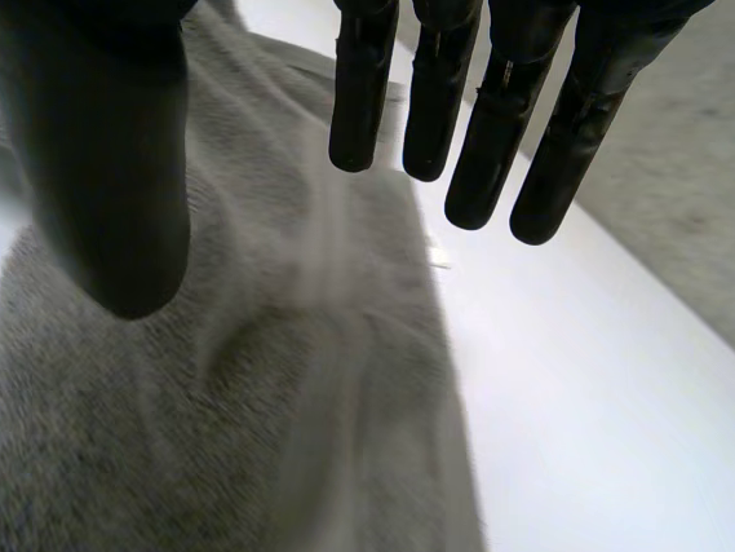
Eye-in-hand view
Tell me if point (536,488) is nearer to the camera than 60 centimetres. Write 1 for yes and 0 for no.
1
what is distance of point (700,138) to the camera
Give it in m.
0.575 metres
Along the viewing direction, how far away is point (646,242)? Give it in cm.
62.9 centimetres
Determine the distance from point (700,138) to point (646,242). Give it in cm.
12.9 centimetres
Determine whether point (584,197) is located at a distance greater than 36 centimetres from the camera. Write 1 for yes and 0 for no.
1
